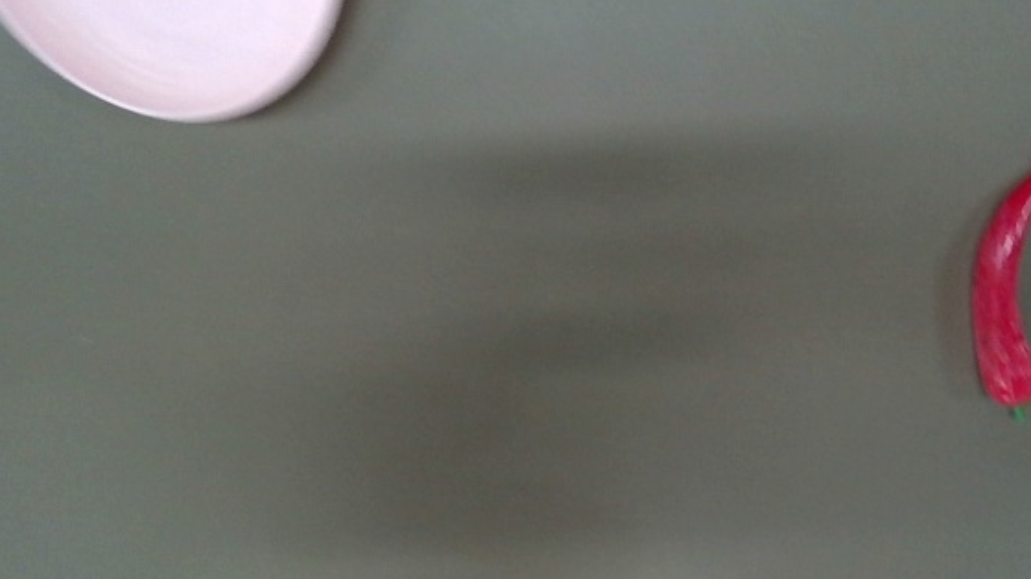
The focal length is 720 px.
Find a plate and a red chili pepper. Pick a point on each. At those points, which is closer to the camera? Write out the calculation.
Plate: at (185, 6), depth ≈ 39.0 cm
Red chili pepper: at (1007, 369), depth ≈ 45.1 cm
Compare the depths: 39.0 < 45.1
Closer to the camera: plate
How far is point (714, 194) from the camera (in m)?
0.428
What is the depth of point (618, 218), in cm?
43.5
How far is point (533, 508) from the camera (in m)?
0.522
